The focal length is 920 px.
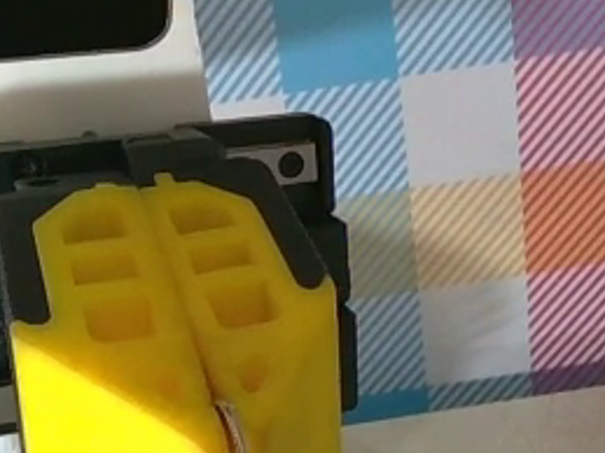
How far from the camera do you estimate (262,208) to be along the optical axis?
0.527 ft

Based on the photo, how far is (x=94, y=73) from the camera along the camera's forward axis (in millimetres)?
190

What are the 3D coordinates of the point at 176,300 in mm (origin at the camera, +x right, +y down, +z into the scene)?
(-19, 11, 138)

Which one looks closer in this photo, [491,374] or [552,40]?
[552,40]

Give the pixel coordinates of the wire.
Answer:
[234,449]

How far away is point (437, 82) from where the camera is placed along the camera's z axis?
0.696m

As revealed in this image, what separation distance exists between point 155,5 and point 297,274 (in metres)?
0.062

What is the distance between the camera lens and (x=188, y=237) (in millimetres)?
150

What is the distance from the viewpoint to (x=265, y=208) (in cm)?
16.1

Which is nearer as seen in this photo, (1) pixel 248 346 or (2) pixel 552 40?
(1) pixel 248 346

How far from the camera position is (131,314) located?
0.136 metres

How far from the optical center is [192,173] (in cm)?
16.8

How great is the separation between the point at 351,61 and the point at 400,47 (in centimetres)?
3.8

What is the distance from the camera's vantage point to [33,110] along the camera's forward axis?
7.48 inches

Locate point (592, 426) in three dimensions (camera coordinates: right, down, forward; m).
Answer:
(0.206, 0.142, 0.680)

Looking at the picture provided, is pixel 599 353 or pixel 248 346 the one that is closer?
pixel 248 346

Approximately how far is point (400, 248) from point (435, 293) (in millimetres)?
49

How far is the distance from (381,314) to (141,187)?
1.977 feet
